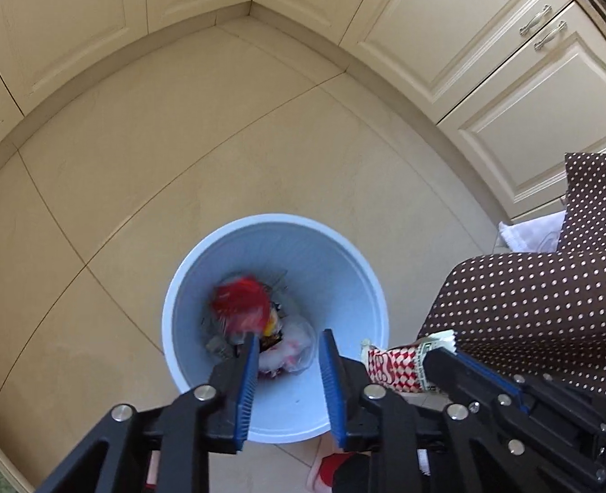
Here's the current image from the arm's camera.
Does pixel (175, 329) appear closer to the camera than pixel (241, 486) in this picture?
yes
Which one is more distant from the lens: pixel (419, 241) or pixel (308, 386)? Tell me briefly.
That would be pixel (419, 241).
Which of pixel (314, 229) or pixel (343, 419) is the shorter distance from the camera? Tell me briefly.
Pixel (343, 419).
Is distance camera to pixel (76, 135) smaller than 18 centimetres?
no
